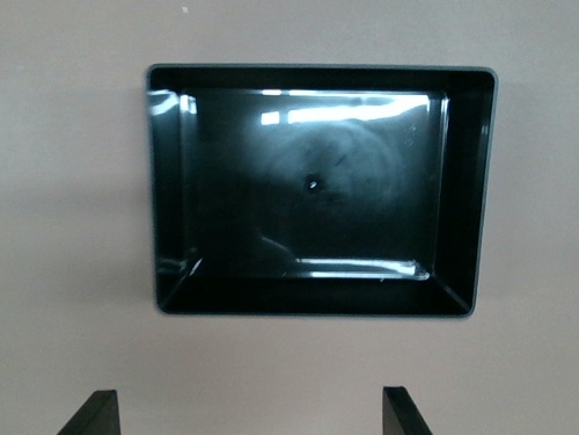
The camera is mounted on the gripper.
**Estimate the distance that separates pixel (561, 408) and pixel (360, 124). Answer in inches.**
17.8 inches

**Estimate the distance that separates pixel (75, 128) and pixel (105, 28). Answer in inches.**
4.6 inches

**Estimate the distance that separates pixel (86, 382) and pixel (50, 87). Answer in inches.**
14.6 inches

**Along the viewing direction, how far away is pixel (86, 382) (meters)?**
0.573 meters

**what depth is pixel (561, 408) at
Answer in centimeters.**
57.7 centimeters

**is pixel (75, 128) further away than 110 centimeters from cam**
no

